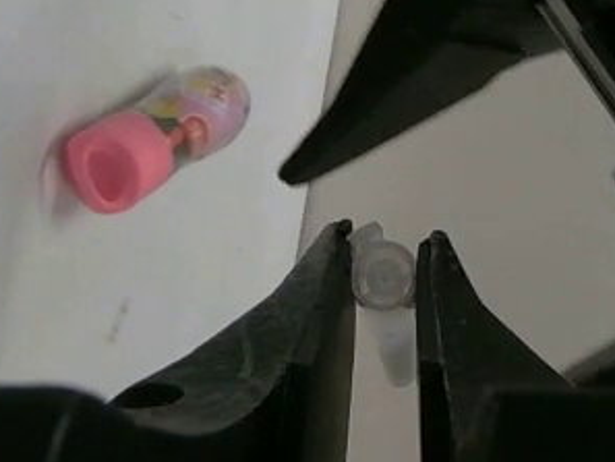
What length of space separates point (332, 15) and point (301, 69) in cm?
9.9

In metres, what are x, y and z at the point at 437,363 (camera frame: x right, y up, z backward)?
(0.014, -0.014, -0.086)

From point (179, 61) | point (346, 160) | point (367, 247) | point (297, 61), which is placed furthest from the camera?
point (297, 61)

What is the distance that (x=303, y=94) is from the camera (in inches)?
28.41

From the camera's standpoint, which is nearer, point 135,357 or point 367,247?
point 367,247

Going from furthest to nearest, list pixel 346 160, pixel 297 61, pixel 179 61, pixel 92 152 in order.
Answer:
pixel 297 61
pixel 179 61
pixel 92 152
pixel 346 160

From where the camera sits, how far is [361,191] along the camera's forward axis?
769 mm

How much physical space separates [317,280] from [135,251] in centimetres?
37.4

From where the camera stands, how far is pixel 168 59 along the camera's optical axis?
1.562 feet

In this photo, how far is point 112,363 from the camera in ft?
1.550

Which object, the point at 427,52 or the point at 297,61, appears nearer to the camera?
the point at 427,52

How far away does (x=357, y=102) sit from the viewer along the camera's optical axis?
0.709ft

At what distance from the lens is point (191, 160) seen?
0.440 m

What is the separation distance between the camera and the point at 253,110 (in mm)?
615

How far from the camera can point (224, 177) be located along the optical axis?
0.581m

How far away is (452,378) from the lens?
81 millimetres

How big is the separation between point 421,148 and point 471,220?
8.3cm

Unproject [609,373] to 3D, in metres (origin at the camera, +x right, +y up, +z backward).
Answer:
(0.069, -0.033, -0.182)

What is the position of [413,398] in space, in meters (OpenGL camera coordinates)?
(0.095, -0.148, -0.734)

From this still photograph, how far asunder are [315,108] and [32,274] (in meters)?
0.419

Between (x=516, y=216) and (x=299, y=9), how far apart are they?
26.5 cm

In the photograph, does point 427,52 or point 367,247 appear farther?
point 427,52

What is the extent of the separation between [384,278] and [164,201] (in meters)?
0.382
